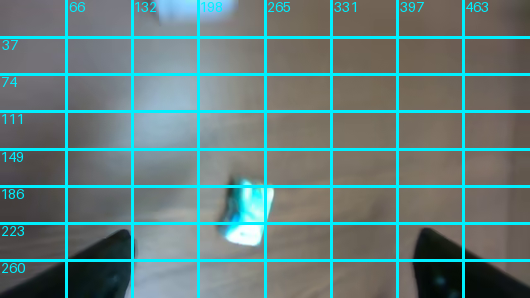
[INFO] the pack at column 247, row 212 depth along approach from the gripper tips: 18.2 centimetres
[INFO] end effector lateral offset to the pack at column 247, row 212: Left 2.2 centimetres
